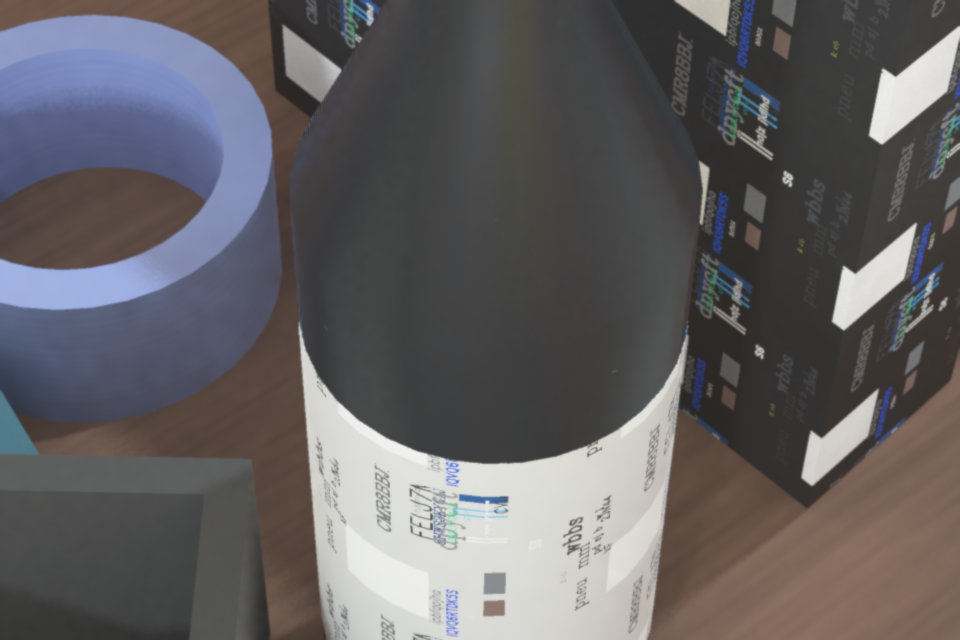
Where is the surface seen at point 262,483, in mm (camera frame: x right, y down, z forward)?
(-56, 42, 644)

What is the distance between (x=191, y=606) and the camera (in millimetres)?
590

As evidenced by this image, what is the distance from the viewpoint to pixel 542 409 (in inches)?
17.90

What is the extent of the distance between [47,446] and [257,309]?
65 millimetres

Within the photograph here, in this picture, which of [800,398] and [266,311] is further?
[266,311]

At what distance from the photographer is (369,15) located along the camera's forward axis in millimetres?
660

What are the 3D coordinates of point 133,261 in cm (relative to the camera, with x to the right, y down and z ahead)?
(-8.6, -1.5, 62.6)

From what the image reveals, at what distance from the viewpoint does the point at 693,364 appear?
0.64 m

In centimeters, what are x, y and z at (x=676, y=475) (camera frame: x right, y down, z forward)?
(5.1, 4.0, 64.7)

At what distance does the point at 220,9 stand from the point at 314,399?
283 mm

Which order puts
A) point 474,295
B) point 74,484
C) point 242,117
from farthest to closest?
1. point 242,117
2. point 74,484
3. point 474,295

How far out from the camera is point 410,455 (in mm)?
470

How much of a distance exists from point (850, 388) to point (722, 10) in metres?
0.11

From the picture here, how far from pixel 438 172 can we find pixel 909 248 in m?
0.19

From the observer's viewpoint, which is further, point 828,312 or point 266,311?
point 266,311

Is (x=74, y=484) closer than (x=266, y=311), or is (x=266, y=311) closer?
(x=74, y=484)

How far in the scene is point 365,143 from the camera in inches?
17.02

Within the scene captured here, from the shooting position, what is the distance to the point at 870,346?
601 millimetres

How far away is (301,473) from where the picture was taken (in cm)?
64.6

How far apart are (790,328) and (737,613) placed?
7.6cm

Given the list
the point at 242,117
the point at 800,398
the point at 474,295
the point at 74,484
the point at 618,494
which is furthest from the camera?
the point at 242,117

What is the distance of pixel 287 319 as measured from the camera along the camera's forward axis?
0.68 meters

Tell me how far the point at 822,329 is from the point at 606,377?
14.4cm
